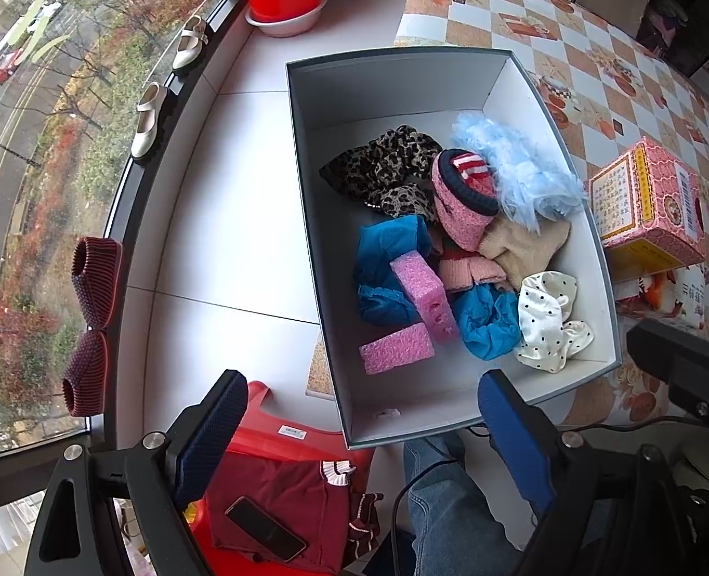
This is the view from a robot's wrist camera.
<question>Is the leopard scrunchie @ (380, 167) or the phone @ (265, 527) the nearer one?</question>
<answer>The leopard scrunchie is closer.</answer>
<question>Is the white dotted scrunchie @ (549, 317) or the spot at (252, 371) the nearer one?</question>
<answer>The white dotted scrunchie @ (549, 317) is closer.</answer>
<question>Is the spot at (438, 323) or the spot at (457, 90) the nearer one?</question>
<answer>The spot at (438, 323) is closer.</answer>
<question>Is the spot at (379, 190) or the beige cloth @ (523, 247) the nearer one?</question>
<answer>The beige cloth @ (523, 247) is closer.</answer>
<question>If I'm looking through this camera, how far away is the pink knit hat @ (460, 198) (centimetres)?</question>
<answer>The depth is 21.6cm.</answer>
